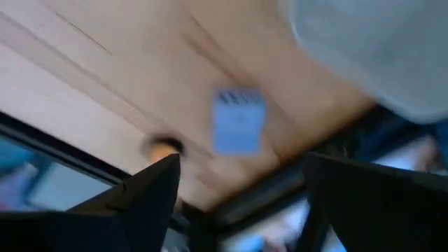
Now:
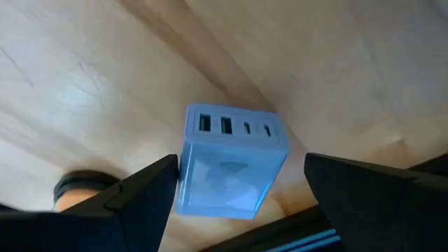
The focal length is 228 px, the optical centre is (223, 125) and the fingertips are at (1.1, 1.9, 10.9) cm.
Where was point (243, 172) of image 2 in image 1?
[242, 122]
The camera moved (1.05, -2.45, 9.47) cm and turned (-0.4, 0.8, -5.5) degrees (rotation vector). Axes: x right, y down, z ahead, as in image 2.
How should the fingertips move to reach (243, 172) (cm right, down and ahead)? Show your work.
In image 1: (242, 122)
Lens distortion: small
Without the rotation = (242, 122) rotated by (0.4, -0.8, 5.5) degrees = (239, 122)
Parallax in y = 122 - 172 = -50 px
Pixels from centre = 122 - 125 = -3 px
Depth = (focal length * move down - pixels from centre * move ahead) / parallax = (228 * (-2.45) - (-3) * 9.47) / (-50) = (-558.6 - (-28.41)) / (-50) = -530.19 / (-50) = 10.6 cm
Right of the camera = (x - centre x) * depth / focal length = (243 - 223) * 10.6 / 228 = 0.9 cm
Down from the camera = (y - centre y) * depth / focal length = (172 - 125) * 10.6 / 228 = 2.2 cm
From the fingertips = (right, down, depth) - fingertips = (0.9, 2.2, 10.6) - (1.1, 1.9, 10.9) = (-0.2, 0.3, -0.3) cm
Between the fingers? yes
